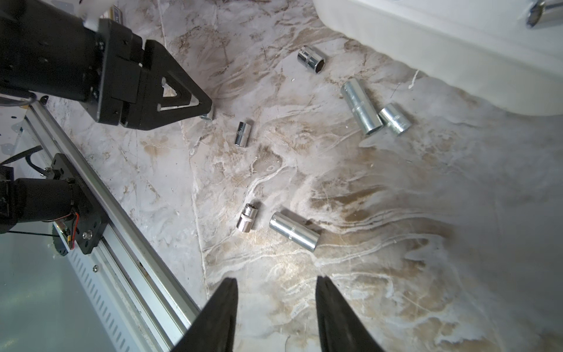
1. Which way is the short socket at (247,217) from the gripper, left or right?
Left
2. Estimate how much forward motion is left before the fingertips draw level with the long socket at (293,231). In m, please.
0.080 meters
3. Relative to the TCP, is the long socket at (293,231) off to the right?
Yes
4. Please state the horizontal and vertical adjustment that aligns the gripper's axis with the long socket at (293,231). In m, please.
Right 0.014 meters; down 0.038 meters
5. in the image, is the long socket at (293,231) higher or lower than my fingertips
Higher
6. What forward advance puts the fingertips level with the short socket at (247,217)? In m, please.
0.101 meters
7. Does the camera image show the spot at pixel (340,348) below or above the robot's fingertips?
Below
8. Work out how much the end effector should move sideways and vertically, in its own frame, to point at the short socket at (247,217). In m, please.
Left 0.033 meters; down 0.040 meters
